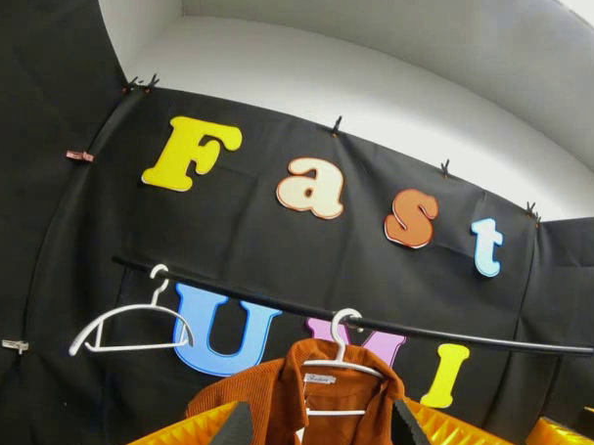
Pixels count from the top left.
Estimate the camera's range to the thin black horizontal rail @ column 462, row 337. 14.5 inches
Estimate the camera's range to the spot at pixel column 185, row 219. 37.5 inches
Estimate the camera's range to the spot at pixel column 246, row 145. 42.7 inches
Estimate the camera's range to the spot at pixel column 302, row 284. 37.3 inches
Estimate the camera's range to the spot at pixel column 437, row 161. 49.6 inches
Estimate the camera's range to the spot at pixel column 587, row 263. 28.4 inches
